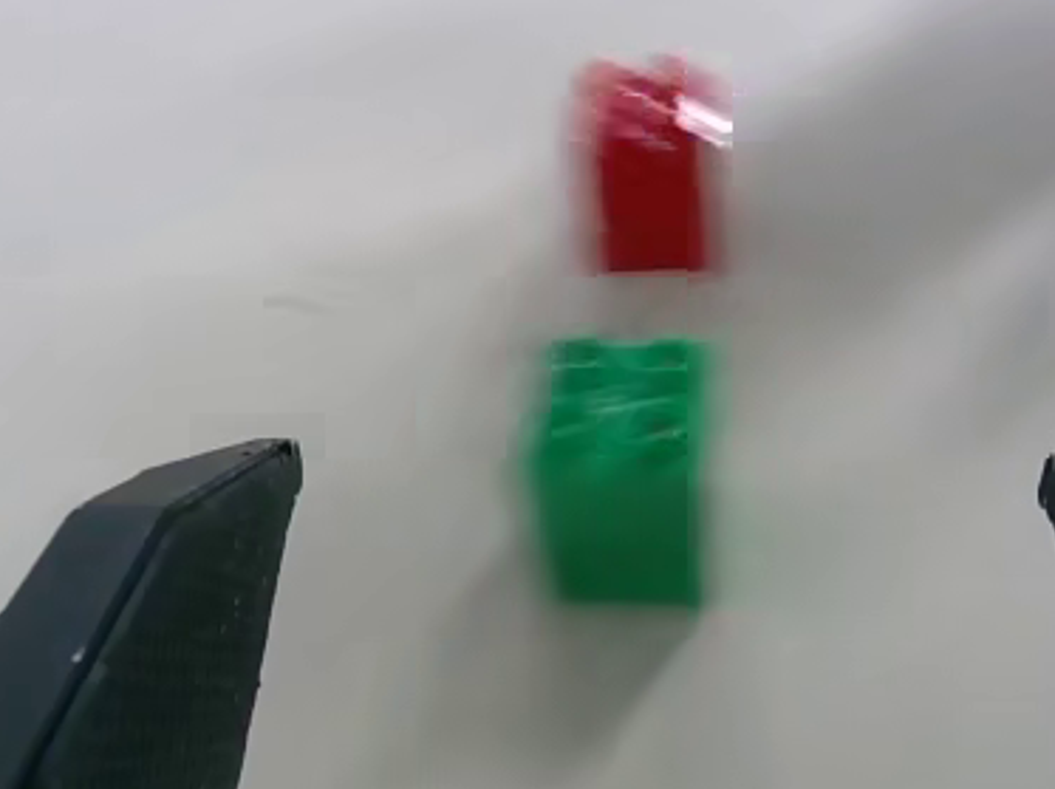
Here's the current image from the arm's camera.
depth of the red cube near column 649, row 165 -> 262 mm
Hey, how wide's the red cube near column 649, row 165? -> 32 mm
